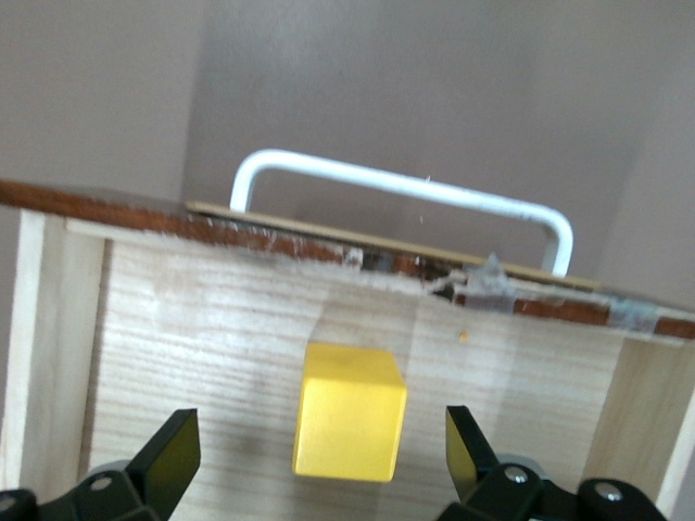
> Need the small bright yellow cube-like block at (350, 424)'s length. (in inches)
2.7 in
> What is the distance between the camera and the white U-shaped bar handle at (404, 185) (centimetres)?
19.6 cm
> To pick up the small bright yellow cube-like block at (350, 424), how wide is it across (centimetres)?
4.5 cm
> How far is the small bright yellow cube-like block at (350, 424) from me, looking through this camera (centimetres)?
18.1 cm
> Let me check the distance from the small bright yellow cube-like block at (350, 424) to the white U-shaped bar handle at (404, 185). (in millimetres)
110 mm
